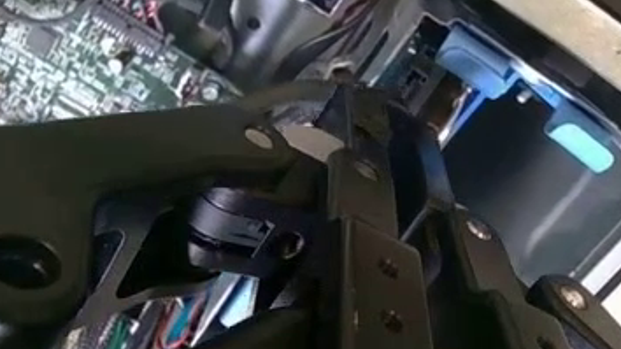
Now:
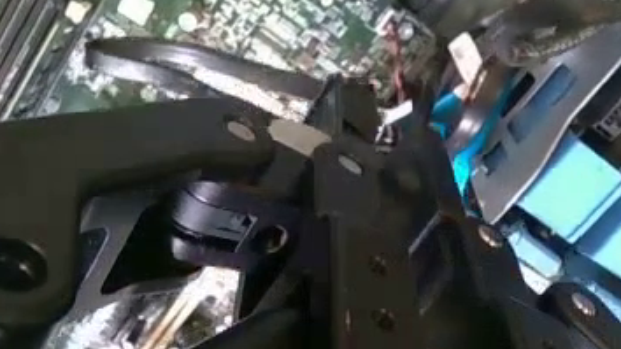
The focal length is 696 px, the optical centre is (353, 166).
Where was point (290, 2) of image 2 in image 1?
[85, 67]
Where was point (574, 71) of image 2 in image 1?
hidden
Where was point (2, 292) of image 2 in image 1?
on the gripper
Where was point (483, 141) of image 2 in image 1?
hidden
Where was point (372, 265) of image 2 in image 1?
on the gripper
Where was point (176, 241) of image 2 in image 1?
on the gripper
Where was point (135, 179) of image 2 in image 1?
on the gripper
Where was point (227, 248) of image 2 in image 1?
on the gripper
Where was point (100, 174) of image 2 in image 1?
on the gripper
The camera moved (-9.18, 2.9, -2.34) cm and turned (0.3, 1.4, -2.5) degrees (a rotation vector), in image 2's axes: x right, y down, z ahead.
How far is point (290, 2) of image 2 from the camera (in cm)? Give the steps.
Match in image 1: (85, 67)
Lens distortion: small
Without the rotation = (85, 67) rotated by (-0.3, -1.4, 2.5) degrees = (70, 58)
Parallax in x = 70 - 290 = -220 px
Pixels from centre = 70 - 353 = -283 px
Depth = (focal length * move right - pixels from centre * move ahead) / parallax = (696 * (-9.18) - (-283) * (-2.34)) / (-220) = (-6389.28 - 662.22) / (-220) = -7051.5 / (-220) = 32.1 cm
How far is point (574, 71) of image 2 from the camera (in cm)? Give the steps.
Match in image 1: hidden, so can't triangulate
Depth by eye ≈ 22.6 cm
